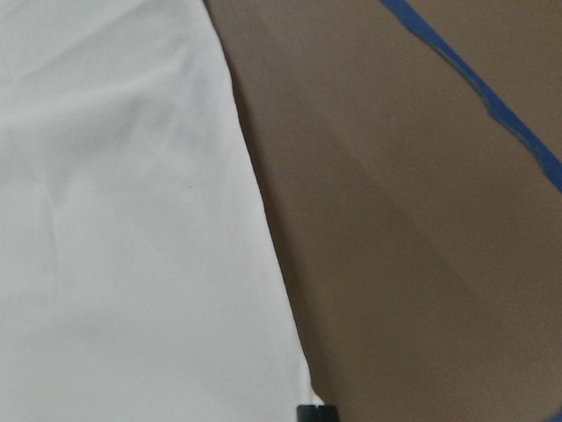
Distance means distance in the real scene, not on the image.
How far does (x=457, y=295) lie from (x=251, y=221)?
115mm

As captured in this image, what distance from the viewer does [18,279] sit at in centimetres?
24.4

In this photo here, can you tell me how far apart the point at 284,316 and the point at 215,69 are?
5.71 inches

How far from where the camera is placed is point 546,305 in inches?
7.89

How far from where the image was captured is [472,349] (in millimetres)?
205

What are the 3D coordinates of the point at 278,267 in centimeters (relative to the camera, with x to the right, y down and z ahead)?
(-0.2, 3.2, 22.3)

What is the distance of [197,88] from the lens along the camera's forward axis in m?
0.237

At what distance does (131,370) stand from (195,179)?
11.3 cm

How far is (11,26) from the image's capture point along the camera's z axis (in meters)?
0.259

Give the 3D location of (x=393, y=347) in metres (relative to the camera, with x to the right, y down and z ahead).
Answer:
(0.058, 0.072, 0.211)

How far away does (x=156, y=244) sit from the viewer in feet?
0.775

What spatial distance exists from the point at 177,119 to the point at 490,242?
18.3cm

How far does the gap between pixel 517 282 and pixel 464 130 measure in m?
0.081

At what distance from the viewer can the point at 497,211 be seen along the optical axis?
0.207 metres

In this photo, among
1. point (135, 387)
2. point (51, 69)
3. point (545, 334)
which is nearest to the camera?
point (545, 334)

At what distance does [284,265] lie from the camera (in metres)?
0.223

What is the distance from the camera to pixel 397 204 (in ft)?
0.706

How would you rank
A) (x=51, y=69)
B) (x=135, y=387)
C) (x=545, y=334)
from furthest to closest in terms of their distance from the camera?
(x=51, y=69) → (x=135, y=387) → (x=545, y=334)

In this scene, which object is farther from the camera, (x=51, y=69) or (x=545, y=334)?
(x=51, y=69)

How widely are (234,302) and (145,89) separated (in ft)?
0.448

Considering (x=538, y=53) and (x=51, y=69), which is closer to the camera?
(x=538, y=53)

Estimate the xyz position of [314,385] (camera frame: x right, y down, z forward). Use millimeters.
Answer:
(17, 94, 217)
